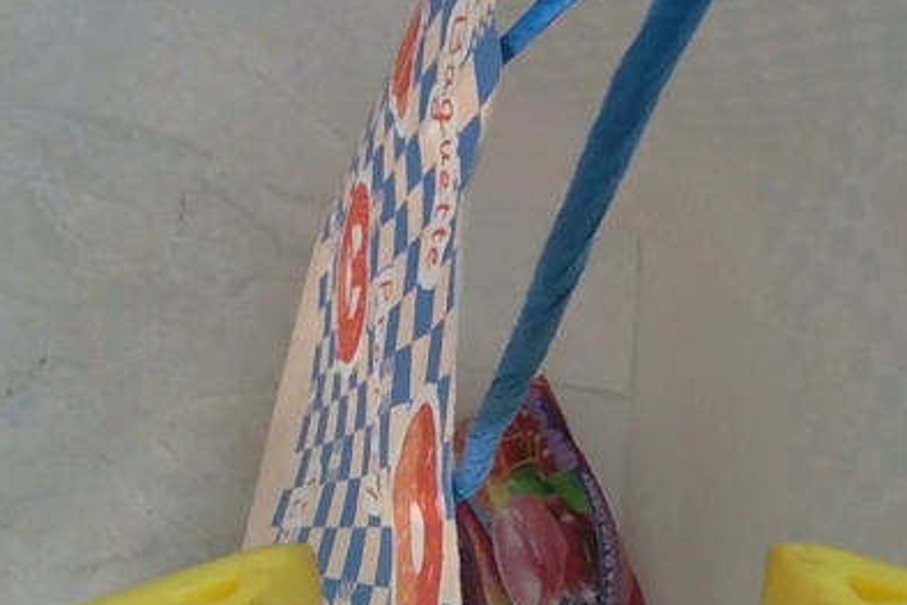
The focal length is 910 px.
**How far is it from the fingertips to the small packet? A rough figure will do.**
about 29 cm

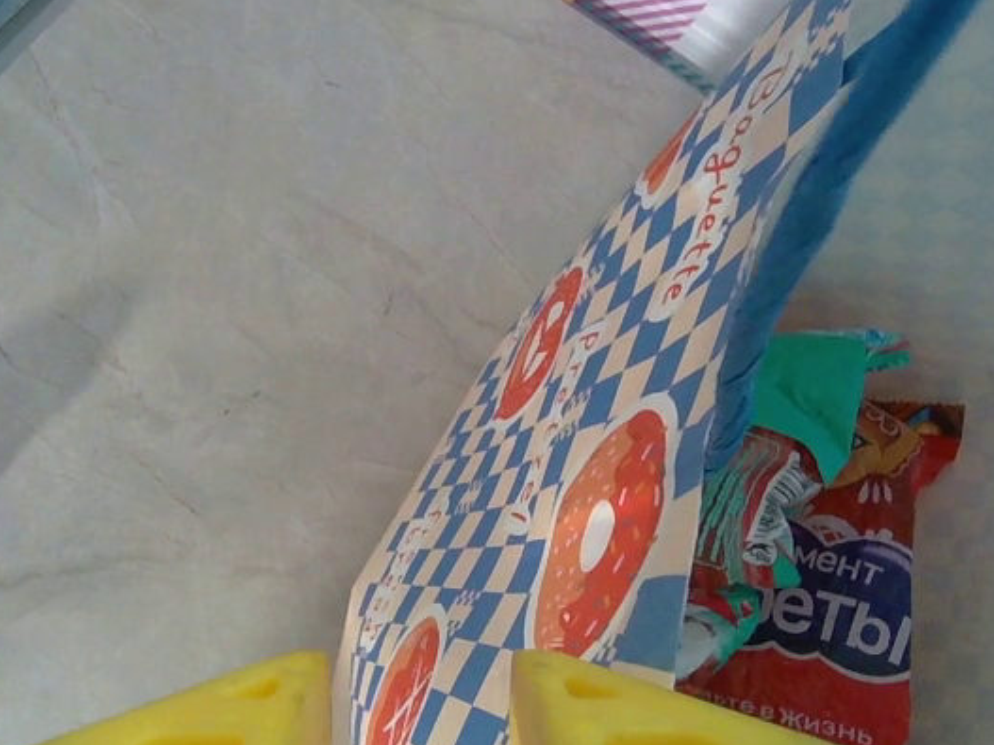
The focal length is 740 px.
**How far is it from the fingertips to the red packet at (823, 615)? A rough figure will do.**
about 22 cm

